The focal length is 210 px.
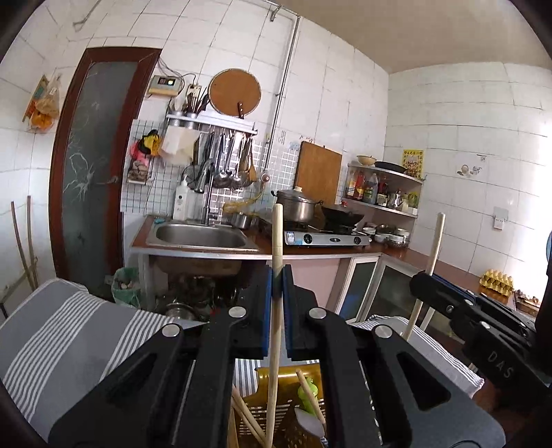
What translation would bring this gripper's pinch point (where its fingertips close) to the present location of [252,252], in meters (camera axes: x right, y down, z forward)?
(-0.105, 0.113, 0.818)

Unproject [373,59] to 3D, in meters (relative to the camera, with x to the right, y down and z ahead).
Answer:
(1.110, -1.819, 1.707)

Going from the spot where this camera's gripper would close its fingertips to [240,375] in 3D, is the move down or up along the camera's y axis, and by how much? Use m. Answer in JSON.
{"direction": "down", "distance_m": 0.226}

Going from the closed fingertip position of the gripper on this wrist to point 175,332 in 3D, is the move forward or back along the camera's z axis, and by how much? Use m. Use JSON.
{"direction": "back", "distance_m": 0.065}

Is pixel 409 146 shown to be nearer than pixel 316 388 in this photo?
No

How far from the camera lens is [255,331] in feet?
0.240

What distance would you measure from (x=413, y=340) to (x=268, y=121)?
1492 millimetres

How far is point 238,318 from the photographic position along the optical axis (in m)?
0.076

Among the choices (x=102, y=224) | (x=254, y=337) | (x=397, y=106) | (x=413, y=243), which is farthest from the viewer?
(x=397, y=106)

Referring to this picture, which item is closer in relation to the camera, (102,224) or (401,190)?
(102,224)

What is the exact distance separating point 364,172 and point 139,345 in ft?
6.488

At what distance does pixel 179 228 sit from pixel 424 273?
114.0cm

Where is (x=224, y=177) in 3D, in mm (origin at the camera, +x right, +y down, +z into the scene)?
(-313, -260, 1253)

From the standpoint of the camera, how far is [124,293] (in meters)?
0.861

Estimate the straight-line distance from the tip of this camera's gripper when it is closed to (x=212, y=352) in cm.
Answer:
7.7

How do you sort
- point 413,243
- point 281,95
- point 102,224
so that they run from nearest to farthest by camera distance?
1. point 102,224
2. point 281,95
3. point 413,243

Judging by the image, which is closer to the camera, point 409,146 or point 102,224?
point 102,224

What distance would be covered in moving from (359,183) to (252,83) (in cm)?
124.5

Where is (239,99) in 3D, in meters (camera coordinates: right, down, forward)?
(-0.244, -0.815, 1.267)

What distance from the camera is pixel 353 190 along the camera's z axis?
181.9 cm

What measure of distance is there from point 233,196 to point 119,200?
2.545 feet

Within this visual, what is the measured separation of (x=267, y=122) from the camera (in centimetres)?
140.6

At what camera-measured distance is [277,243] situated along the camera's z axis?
0.432ft

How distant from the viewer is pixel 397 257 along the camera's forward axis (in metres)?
1.344

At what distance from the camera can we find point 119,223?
1.115m

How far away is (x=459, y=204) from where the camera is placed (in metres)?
1.295

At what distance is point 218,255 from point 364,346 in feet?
2.751
